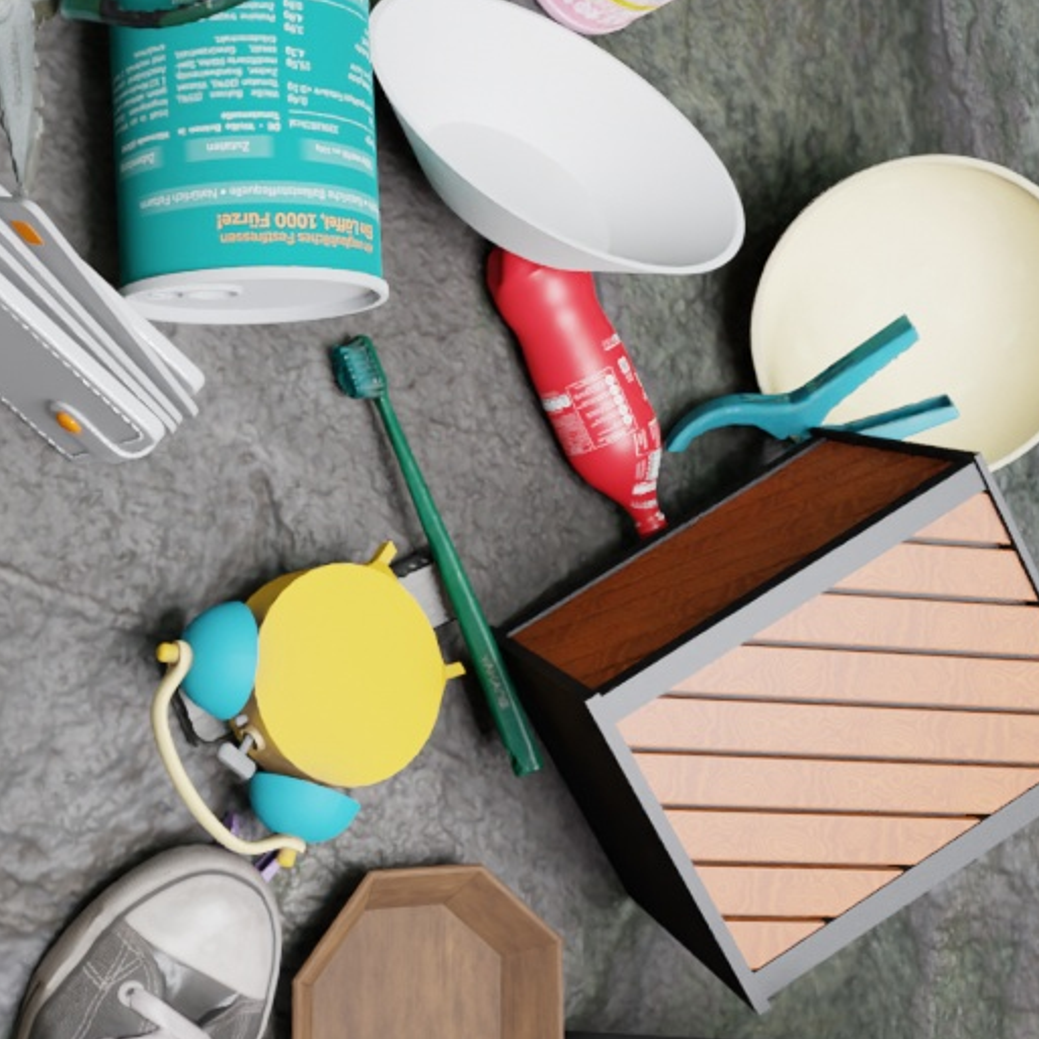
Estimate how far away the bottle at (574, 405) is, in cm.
79.3
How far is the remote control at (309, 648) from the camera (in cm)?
74.0
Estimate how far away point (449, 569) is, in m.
0.739
